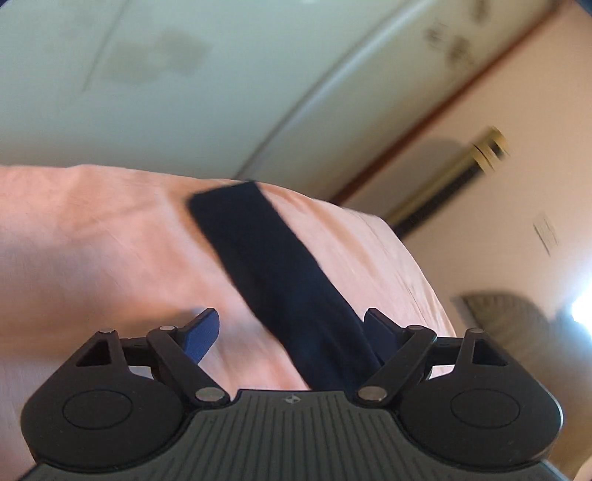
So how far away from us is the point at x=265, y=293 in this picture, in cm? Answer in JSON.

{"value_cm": 19.0}

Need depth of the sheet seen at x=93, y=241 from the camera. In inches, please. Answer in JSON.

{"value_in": 4.9}

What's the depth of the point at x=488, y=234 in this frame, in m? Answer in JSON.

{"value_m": 0.974}

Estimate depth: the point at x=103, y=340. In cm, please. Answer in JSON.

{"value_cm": 7.8}

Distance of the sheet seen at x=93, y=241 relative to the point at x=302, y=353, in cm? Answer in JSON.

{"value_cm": 14.9}

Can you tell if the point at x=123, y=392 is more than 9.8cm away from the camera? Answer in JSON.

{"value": false}

